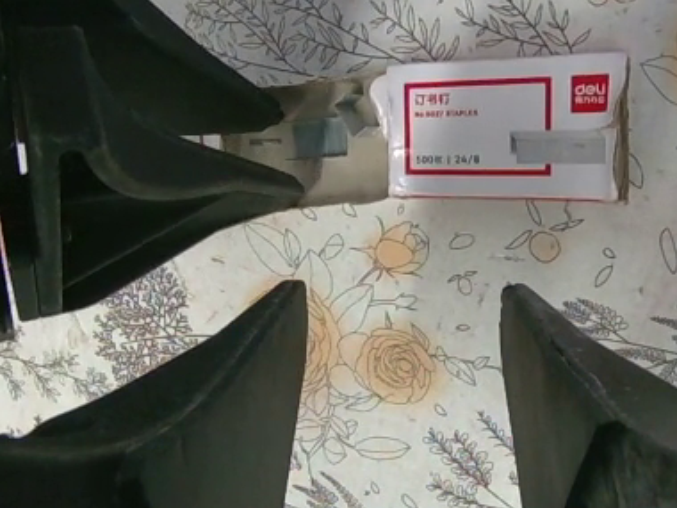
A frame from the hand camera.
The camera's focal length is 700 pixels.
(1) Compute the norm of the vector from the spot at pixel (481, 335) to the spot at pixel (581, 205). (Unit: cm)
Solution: 5.2cm
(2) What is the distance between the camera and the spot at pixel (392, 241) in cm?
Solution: 22.5cm
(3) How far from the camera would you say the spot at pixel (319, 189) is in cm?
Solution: 22.9cm
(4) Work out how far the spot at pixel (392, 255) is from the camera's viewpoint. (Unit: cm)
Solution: 22.6cm
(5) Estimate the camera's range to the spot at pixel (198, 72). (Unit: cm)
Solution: 19.2cm
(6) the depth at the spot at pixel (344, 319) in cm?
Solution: 23.9cm
